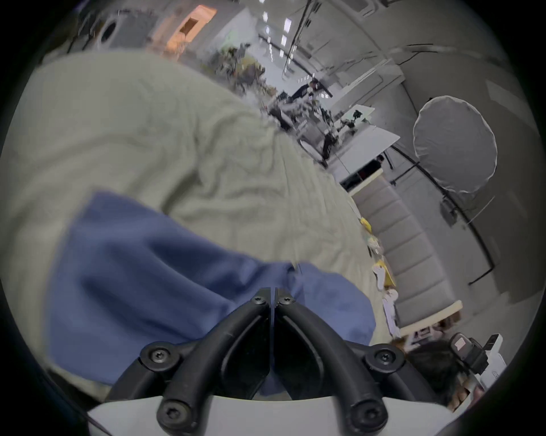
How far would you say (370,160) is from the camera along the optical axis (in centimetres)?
241.6

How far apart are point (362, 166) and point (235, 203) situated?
2.98 meters

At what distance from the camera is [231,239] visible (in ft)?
0.63

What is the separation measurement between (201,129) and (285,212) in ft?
0.81

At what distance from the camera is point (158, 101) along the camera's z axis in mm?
228

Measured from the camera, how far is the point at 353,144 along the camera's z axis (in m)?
3.16

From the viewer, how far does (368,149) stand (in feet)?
8.62

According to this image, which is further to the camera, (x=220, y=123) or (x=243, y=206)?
(x=220, y=123)

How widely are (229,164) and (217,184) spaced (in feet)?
0.23

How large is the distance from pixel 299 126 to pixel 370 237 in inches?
154.73

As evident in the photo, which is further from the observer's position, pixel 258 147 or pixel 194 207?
pixel 258 147

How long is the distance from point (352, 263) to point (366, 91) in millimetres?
6765

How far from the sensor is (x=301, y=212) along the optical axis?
15.11 inches

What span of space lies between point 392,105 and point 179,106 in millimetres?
7808

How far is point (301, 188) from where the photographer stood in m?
0.49

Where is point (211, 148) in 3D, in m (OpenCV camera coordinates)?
(-0.114, -0.131, 0.267)

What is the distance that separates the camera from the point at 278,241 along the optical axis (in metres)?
0.26

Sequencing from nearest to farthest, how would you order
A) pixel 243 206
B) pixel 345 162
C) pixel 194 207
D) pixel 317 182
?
pixel 194 207 → pixel 243 206 → pixel 317 182 → pixel 345 162

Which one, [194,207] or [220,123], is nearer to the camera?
[194,207]

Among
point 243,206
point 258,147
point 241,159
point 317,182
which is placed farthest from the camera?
point 317,182

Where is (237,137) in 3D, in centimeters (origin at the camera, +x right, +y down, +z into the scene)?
(-9.0, -20.8, 37.5)

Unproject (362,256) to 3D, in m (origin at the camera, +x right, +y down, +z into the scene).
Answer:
(0.376, 0.160, 0.602)

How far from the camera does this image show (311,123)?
3.59 m
